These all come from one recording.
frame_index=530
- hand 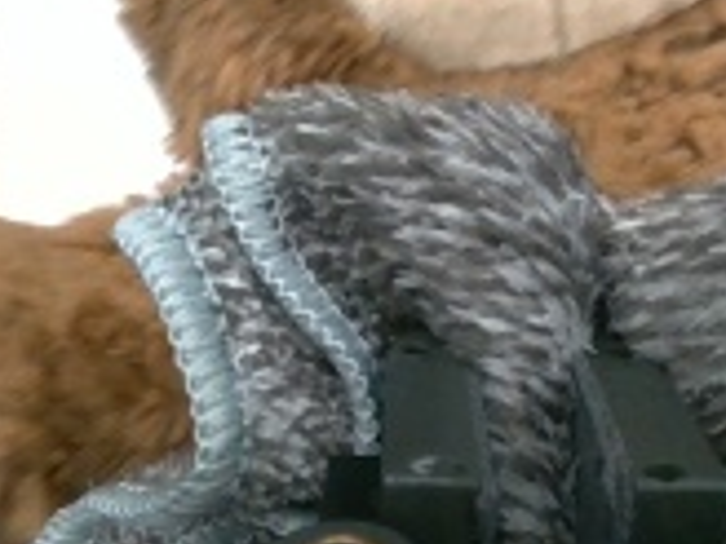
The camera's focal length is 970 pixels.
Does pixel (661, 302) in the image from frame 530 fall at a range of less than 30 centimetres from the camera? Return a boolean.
True

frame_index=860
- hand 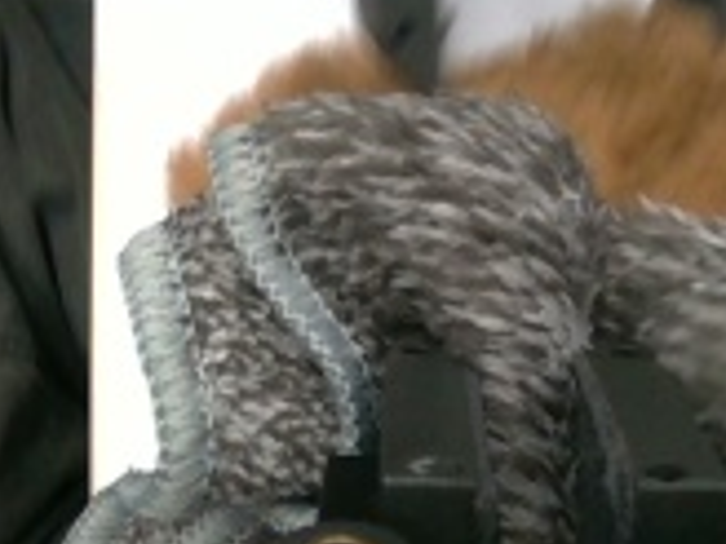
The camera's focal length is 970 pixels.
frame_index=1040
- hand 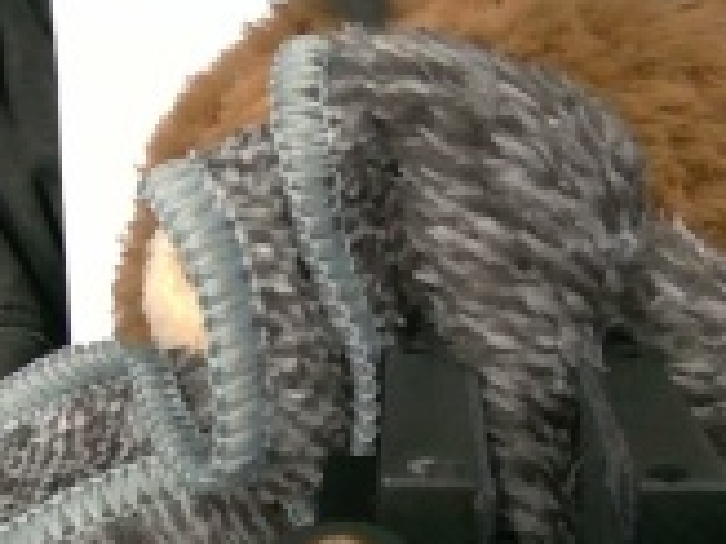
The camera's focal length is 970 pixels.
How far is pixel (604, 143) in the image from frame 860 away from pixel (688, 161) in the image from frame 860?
The distance from pixel (604, 143) in the image from frame 860 to pixel (688, 161) in the image from frame 860 is 1.3 centimetres.

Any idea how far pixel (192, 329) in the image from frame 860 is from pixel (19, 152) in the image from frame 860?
Taking depth into account, pixel (192, 329) in the image from frame 860 and pixel (19, 152) in the image from frame 860 are 27.3 centimetres apart.

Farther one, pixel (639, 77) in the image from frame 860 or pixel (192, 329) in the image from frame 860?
Depth comparison of pixel (639, 77) in the image from frame 860 and pixel (192, 329) in the image from frame 860: the farther is pixel (639, 77) in the image from frame 860.

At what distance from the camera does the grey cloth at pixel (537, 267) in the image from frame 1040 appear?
The grey cloth at pixel (537, 267) in the image from frame 1040 is at a depth of 9.8 centimetres.

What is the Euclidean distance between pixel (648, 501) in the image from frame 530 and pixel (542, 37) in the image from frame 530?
Straight-line distance, pixel (648, 501) in the image from frame 530 to pixel (542, 37) in the image from frame 530: 11.4 centimetres.

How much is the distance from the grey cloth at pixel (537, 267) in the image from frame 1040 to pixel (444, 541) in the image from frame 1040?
The actual distance between the grey cloth at pixel (537, 267) in the image from frame 1040 and pixel (444, 541) in the image from frame 1040 is close to 3.4 centimetres.

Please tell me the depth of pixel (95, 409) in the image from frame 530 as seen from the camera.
Pixel (95, 409) in the image from frame 530 appears at a camera distance of 12.9 centimetres.

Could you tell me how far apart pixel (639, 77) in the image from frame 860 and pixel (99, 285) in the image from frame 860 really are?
The vector from pixel (639, 77) in the image from frame 860 to pixel (99, 285) in the image from frame 860 has a length of 13.0 centimetres.

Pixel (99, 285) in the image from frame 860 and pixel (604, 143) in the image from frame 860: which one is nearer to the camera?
Looking at pixel (99, 285) in the image from frame 860 and pixel (604, 143) in the image from frame 860, the camera sits closer to pixel (604, 143) in the image from frame 860.

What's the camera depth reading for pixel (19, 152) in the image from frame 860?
The scene depth at pixel (19, 152) in the image from frame 860 is 35.7 centimetres.

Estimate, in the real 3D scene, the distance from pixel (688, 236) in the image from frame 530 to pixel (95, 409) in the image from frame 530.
The segment joining pixel (688, 236) in the image from frame 530 and pixel (95, 409) in the image from frame 530 has a length of 8.1 centimetres.

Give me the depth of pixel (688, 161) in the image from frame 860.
Pixel (688, 161) in the image from frame 860 appears at a camera distance of 14.9 centimetres.

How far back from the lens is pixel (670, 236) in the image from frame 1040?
Seen from the camera, pixel (670, 236) in the image from frame 1040 lies at a depth of 11.1 centimetres.

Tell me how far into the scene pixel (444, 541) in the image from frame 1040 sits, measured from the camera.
The distance from the camera to pixel (444, 541) in the image from frame 1040 comes out to 7.4 centimetres.

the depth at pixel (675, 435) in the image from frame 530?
The scene depth at pixel (675, 435) in the image from frame 530 is 8.0 centimetres.

